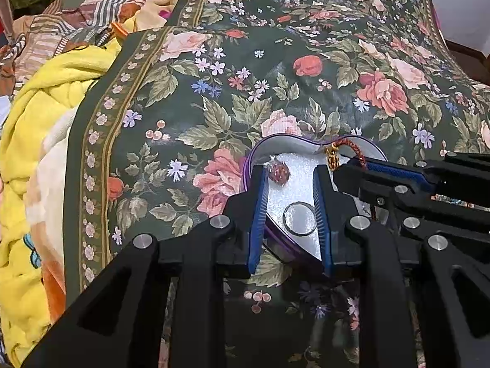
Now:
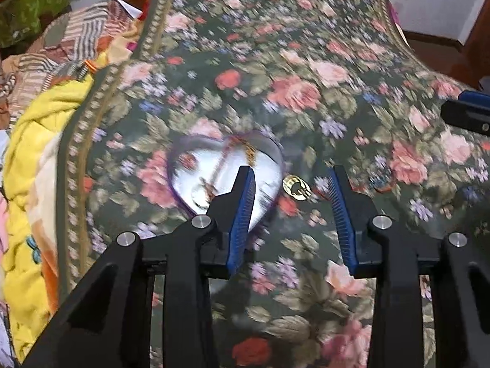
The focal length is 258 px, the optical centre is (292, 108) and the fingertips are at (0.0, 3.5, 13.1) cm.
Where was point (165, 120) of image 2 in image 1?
[227, 108]
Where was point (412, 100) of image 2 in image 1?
[482, 114]
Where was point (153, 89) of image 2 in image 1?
[208, 65]
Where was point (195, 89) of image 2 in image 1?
[264, 72]
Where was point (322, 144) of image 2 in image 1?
[413, 154]
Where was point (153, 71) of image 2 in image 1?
[207, 43]
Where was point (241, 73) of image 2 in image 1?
[322, 59]
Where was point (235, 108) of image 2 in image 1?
[318, 101]
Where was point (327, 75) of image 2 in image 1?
[406, 76]
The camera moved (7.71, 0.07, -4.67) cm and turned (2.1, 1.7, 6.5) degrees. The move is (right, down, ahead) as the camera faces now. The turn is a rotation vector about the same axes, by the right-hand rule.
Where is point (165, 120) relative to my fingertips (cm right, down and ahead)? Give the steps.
Same point in image 1: (227, 108)
Lens distortion: too large to triangulate
Estimated depth ~ 25.3 cm
Right of the camera ~ -13.7 cm
Down from the camera ~ 1.3 cm
From the fingertips = (right, down, depth) - fingertips = (-13.7, 1.3, 25.3) - (0.0, 3.5, 13.1) = (-13.7, -2.2, 12.2) cm
Between the fingers? no
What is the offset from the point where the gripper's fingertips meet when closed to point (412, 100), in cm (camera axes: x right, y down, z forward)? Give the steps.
Same point in image 1: (482, 114)
Lens distortion: too large to triangulate
Estimated depth ~ 32.4 cm
Right of the camera ~ 16.2 cm
Down from the camera ~ -1.1 cm
From the fingertips = (right, down, depth) - fingertips = (16.2, -1.1, 32.4) - (0.0, 3.5, 13.1) = (16.2, -4.6, 19.3) cm
Between the fingers? no
